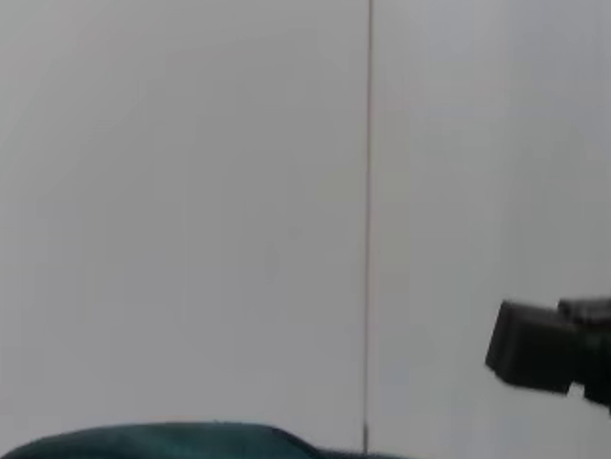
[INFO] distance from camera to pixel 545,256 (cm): 95.9
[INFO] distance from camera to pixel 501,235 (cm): 90.3
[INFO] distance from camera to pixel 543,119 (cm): 96.2
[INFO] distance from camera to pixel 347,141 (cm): 74.2
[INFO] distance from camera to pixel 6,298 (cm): 52.8
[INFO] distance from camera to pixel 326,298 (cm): 72.2
